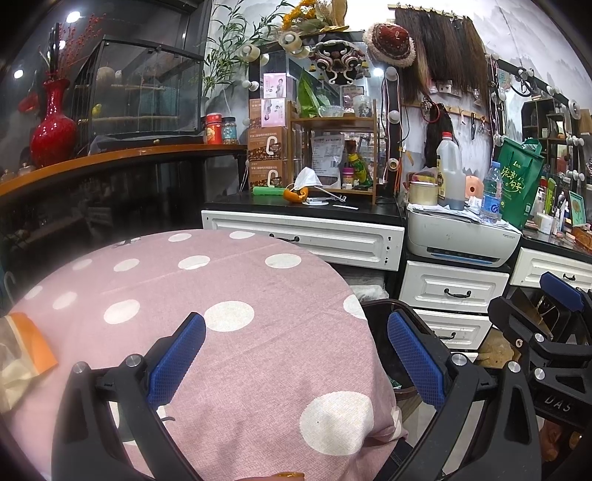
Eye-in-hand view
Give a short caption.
Robot grippers at a salon table
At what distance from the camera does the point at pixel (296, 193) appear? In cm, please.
80.3 cm
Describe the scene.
Black gripper jaws with blue pads reach over a round table covered in a pink cloth with white dots. Behind it are white drawers with dark counters holding bottles, boxes and a small wooden shelf, with hair pieces hanging on the wall above. On the left, a red vase and a glass tank sit on a curved wooden ledge.
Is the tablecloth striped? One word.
No
